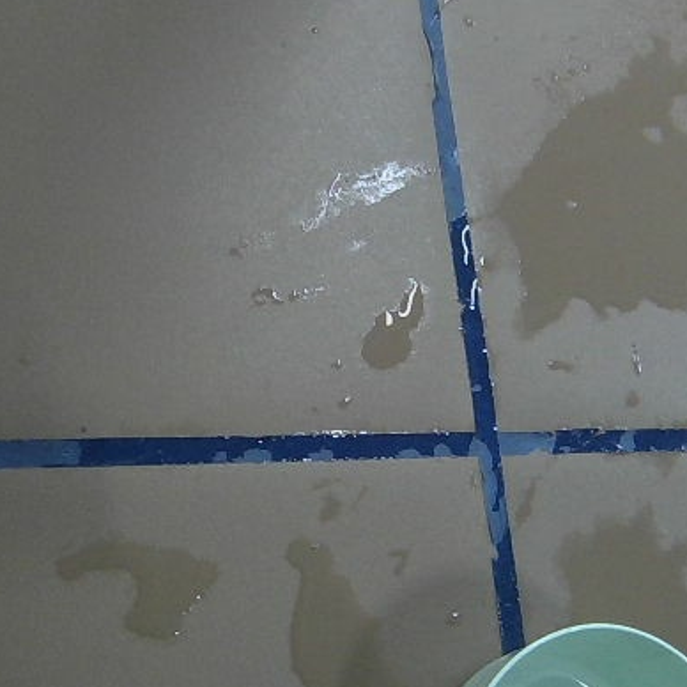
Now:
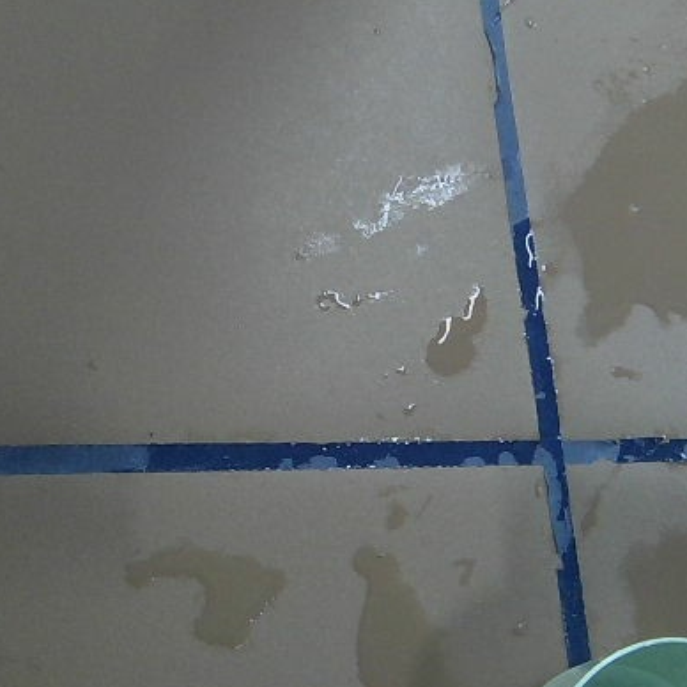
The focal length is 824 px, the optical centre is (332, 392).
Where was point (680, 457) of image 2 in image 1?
[617, 448]
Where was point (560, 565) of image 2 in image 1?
[495, 555]
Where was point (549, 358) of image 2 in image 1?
[486, 351]
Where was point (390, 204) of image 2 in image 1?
[328, 200]
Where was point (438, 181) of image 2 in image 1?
[375, 177]
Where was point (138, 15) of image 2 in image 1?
[74, 13]
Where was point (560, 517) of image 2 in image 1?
[495, 508]
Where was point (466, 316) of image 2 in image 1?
[403, 310]
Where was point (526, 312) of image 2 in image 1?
[463, 306]
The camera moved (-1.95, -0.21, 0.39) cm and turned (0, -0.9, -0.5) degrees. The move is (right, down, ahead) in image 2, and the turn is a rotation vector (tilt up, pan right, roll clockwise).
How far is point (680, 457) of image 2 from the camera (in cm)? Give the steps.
Match in image 1: (617, 448)
Lens distortion: small
With the camera's turn undone = (617, 448) rotated by (0, 0.9, 0.5) degrees = (631, 451)
Disparity in x = 631 - 680 = -49 px
Pixels from centre = 631 - 332 = 299 px
Depth = (focal length · move right - pixels from centre · move ahead) / disparity = (824 · (-1.95) - 299 · 0.39) / (-49) = (-1606.8 - 116.61) / (-49) = -1723.41 / (-49) = 35.2 cm
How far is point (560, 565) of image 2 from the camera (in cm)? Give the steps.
Match in image 1: (495, 555)
Lens distortion: small
With the camera's turn undone = (495, 555) rotated by (0, 0.9, 0.5) degrees = (507, 557)
Disparity in x = 507 - 560 = -53 px
Pixels from centre = 507 - 332 = 175 px
Depth = (focal length · move right - pixels from centre · move ahead) / disparity = (824 · (-1.95) - 175 · 0.39) / (-53) = (-1606.8 - 68.25) / (-53) = -1675.05 / (-53) = 31.6 cm
